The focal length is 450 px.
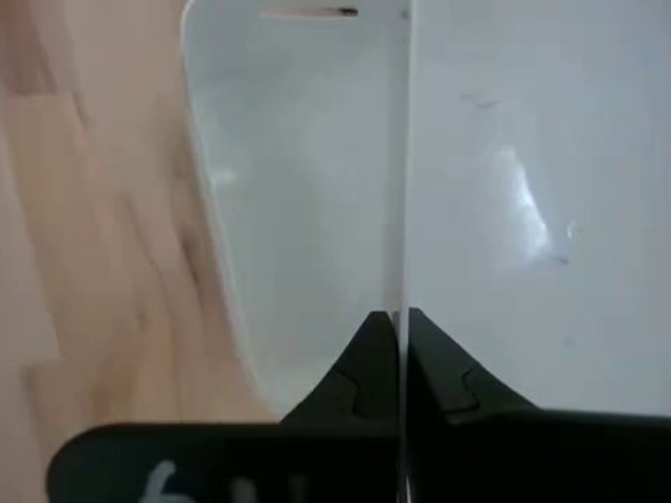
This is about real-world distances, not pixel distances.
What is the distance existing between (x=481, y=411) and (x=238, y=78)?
26.9cm

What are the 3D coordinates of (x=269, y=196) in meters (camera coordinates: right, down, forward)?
(-0.042, -0.035, 0.287)

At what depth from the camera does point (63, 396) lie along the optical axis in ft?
0.839

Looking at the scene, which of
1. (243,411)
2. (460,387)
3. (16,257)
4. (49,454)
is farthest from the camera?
(243,411)

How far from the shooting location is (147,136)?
0.947ft

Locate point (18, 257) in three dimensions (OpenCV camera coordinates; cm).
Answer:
(-17.9, 0.4, 25.4)

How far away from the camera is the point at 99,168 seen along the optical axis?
0.276m

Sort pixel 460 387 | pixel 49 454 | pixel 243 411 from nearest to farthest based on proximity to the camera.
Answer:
pixel 49 454 < pixel 460 387 < pixel 243 411

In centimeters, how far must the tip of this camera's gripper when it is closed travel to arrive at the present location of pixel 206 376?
21.0

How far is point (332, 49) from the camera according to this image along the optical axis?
27.2 centimetres

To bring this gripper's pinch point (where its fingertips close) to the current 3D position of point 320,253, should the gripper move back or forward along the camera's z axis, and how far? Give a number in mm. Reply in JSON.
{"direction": "forward", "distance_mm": 173}

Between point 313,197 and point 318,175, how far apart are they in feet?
0.046

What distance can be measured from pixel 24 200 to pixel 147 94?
9.8 centimetres

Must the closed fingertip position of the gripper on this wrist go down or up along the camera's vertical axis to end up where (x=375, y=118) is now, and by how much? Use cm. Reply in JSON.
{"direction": "up", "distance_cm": 10.0}

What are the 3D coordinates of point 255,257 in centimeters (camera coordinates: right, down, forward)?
(-5.2, 0.4, 29.3)

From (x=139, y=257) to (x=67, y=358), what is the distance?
0.069 m

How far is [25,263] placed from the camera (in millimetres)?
255

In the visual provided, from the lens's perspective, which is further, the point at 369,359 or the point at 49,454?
the point at 369,359

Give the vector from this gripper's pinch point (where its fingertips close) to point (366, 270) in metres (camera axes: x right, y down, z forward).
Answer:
(0.008, -0.007, 0.167)

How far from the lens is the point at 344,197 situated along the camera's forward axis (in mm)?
278

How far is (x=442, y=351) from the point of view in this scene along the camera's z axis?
0.080 meters

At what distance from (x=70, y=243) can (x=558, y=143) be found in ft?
0.919

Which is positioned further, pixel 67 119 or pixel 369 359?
pixel 67 119

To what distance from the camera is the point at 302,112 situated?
0.918ft

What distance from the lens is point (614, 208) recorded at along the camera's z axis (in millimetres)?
236

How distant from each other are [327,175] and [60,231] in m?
0.161
